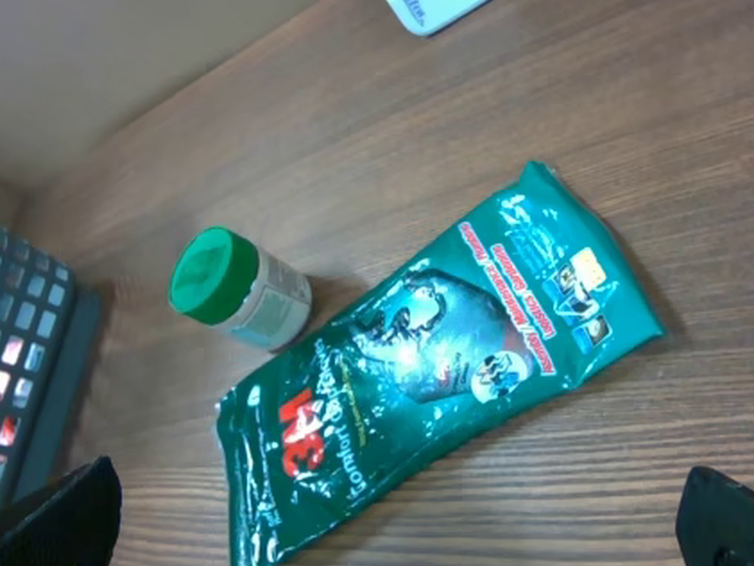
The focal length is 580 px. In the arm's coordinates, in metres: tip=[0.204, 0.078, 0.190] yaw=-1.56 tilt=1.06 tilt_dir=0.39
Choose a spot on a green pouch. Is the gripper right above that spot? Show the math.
Green pouch: at (509, 310)
Where the gripper would land: (666, 564)
Gap right in the picture ~ -0.054 m
Gap up in the picture ~ 0.128 m
Picture right, in the arm's axes = (cos(yaw), sin(yaw)) = (cos(-1.56), sin(-1.56)) = (0.011, -1.000)
Picture up, in the arm's axes = (-sin(yaw), cos(yaw)) = (1.000, 0.011)
Move = gap right * picture right + gap up * picture up = -0.054 * (0.011, -1.000) + 0.128 * (1.000, 0.011) = (0.127, 0.055) m
Goal = tip + move = (0.204, 0.078) + (0.127, 0.055) = (0.331, 0.133) m
Distance to move = sqrt(0.127**2 + 0.055**2) = 0.138 m
Lined up (within 0.02 m)? 0.138 >= 0.02, so no
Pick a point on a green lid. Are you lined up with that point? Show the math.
Green lid: at (215, 271)
Where the gripper would land: (666, 564)
Gap right in the picture ~ -0.227 m
Gap up in the picture ~ 0.174 m
Picture right, in the arm's axes = (cos(yaw), sin(yaw)) = (cos(-1.56), sin(-1.56)) = (0.011, -1.000)
Picture up, in the arm's axes = (-sin(yaw), cos(yaw)) = (1.000, 0.011)
Move = gap right * picture right + gap up * picture up = -0.227 * (0.011, -1.000) + 0.174 * (1.000, 0.011) = (0.172, 0.229) m
Goal = tip + move = (0.204, 0.078) + (0.172, 0.229) = (0.376, 0.307) m
Distance to move = sqrt(0.172**2 + 0.229**2) = 0.286 m
Lined up (within 0.02 m)? 0.286 >= 0.02, so no
